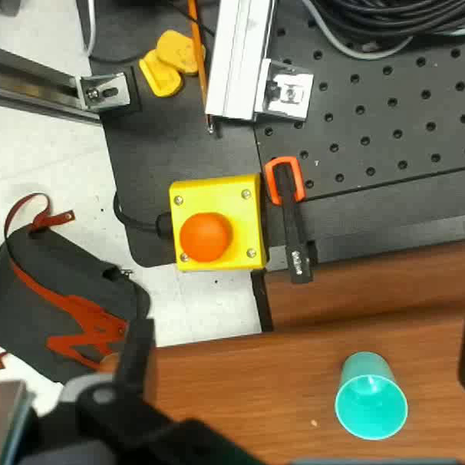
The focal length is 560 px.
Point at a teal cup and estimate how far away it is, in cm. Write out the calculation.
Location: (371, 402)
Edge pixels: (371, 352), (371, 440)
Apparent size = 440 - 352 = 88 px
Actual size ≈ 6.9 cm
Depth = focal length · actual size / apparent size = 560 · 6.9 / 88 = 43.9 cm
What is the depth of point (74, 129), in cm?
123.9
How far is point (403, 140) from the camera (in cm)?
45.5
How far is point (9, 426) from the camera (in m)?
0.102
